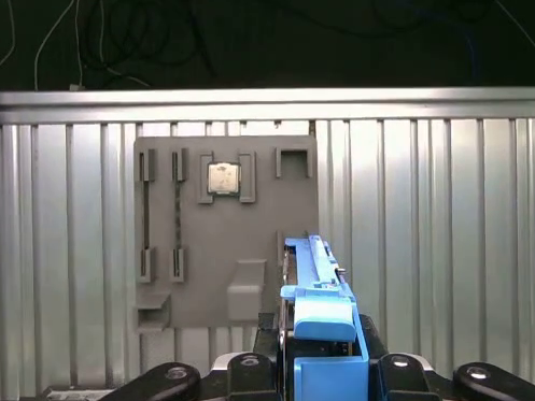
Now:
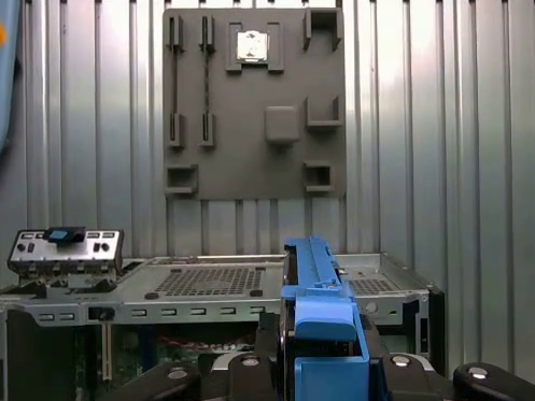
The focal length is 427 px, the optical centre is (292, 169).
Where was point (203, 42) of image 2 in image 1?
[174, 177]
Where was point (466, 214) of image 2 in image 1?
[440, 338]
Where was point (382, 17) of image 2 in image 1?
[356, 142]
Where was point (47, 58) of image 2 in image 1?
[19, 187]
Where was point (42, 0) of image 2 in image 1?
[13, 128]
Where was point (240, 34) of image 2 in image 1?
[211, 167]
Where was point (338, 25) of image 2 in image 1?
[310, 157]
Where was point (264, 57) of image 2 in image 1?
[235, 189]
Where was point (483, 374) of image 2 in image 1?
on the gripper
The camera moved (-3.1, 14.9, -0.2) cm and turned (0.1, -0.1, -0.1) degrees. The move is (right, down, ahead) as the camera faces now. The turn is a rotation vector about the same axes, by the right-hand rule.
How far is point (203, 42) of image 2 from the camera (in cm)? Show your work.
Same point in image 1: (174, 177)
Lens distortion: small
Without the rotation = (174, 177) rotated by (-0.1, 0.1, 0.1) degrees = (175, 178)
Disparity in y = 178 - 42 = 136 px
Pixels from centre = 178 - 169 = 9 px
Depth = (focal length * move down - pixels from centre * move ahead) / disparity = (427 * 14.9 - 9 * (-0.2)) / 136 = (6362.3 - (-1.8)) / 136 = 6364.1 / 136 = 46.8 cm
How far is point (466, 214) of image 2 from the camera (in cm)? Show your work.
Same point in image 1: (440, 338)
Lens distortion: small
Without the rotation = (440, 338) rotated by (-0.1, 0.1, 0.1) degrees = (441, 339)
Disparity in y = 339 - 214 = 125 px
Pixels from centre = 339 - 169 = 170 px
Depth = (focal length * move down - pixels from centre * move ahead) / disparity = (427 * 14.9 - 170 * (-0.2)) / 125 = (6362.3 - (-34)) / 125 = 6396.3 / 125 = 51.2 cm
